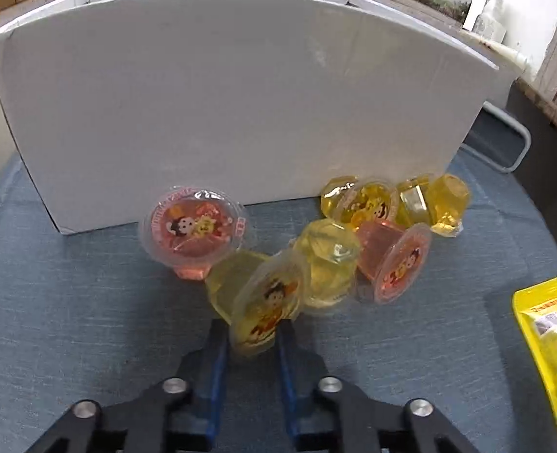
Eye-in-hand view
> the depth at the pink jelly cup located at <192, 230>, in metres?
Depth: 0.125 m.
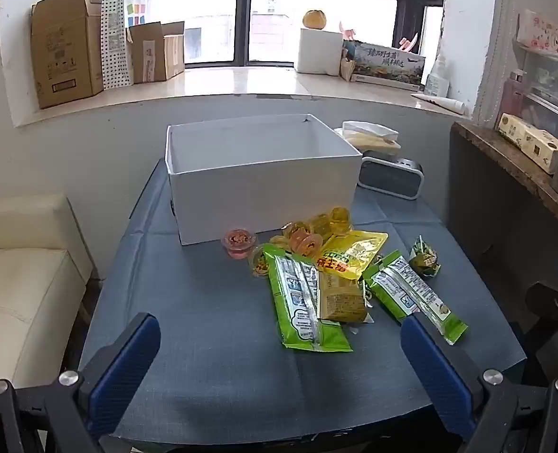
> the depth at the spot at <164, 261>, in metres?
Depth: 0.392 m.
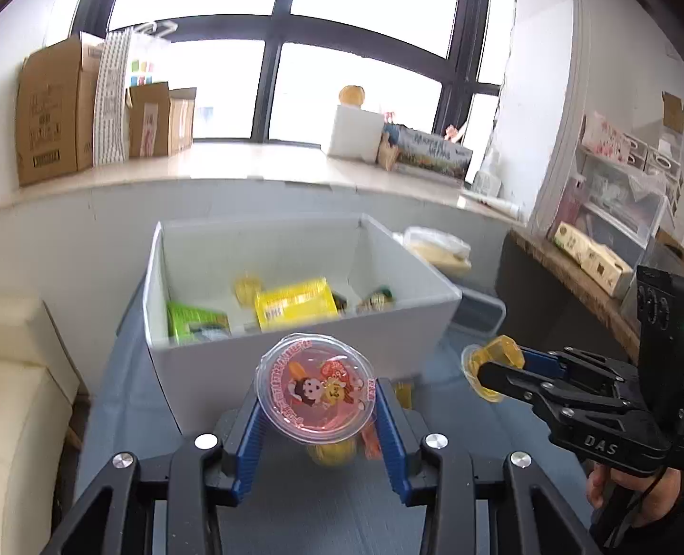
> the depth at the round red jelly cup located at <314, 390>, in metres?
Depth: 0.104 m.
